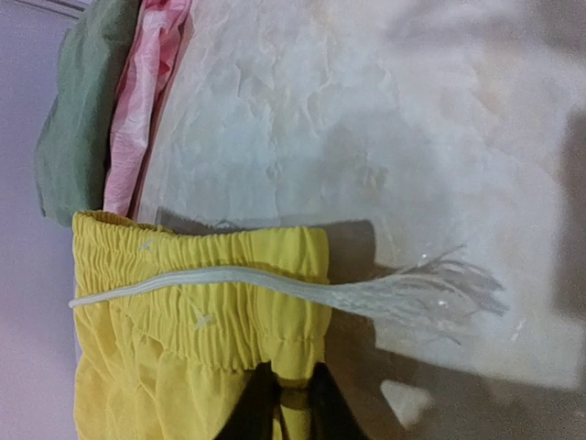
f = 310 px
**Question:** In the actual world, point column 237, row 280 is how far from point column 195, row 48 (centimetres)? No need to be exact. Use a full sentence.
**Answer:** A straight line from point column 237, row 280 to point column 195, row 48 would be 20 cm long.

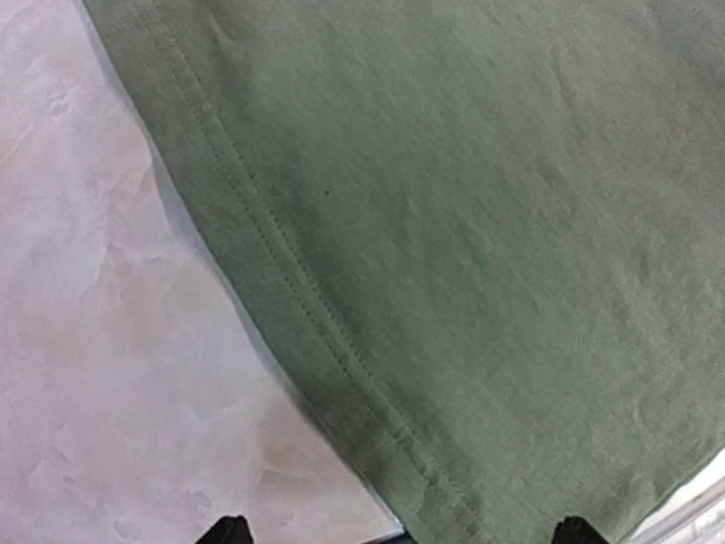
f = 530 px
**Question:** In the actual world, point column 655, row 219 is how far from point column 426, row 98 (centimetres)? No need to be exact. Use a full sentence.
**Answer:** A straight line from point column 655, row 219 to point column 426, row 98 would be 9 cm long.

